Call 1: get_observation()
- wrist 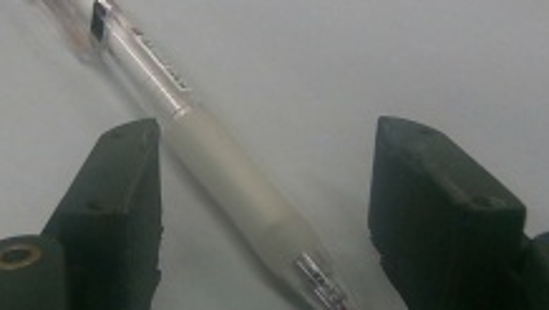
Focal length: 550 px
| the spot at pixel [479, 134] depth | 0.133 metres |
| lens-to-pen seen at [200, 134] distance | 0.119 metres |
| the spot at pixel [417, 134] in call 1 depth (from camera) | 0.094 metres |
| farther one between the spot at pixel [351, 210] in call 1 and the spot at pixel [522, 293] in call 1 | the spot at pixel [351, 210] in call 1 |
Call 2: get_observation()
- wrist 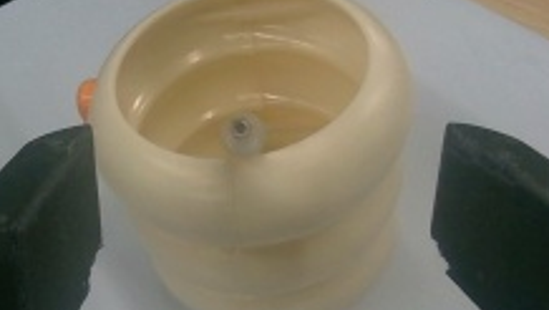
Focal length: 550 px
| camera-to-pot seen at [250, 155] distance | 0.144 metres |
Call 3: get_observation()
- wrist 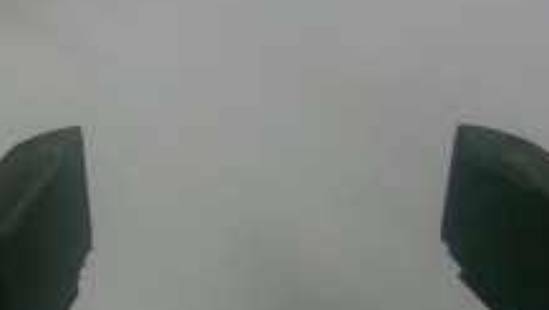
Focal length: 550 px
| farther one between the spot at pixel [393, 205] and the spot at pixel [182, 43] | the spot at pixel [182, 43] |
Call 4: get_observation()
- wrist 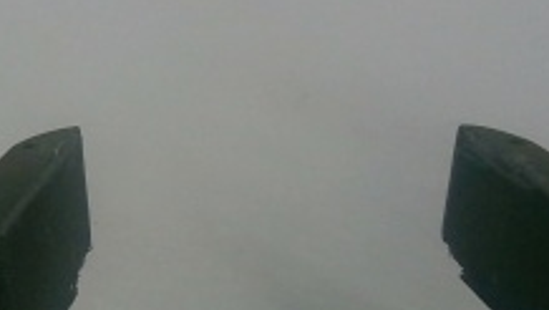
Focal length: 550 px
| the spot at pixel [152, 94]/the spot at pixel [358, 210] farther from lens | the spot at pixel [152, 94] |
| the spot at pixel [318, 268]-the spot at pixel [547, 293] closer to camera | the spot at pixel [547, 293] |
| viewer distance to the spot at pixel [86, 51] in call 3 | 0.218 metres |
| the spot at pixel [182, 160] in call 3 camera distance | 0.184 metres |
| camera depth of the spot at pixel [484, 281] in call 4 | 0.094 metres |
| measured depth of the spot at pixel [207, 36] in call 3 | 0.219 metres |
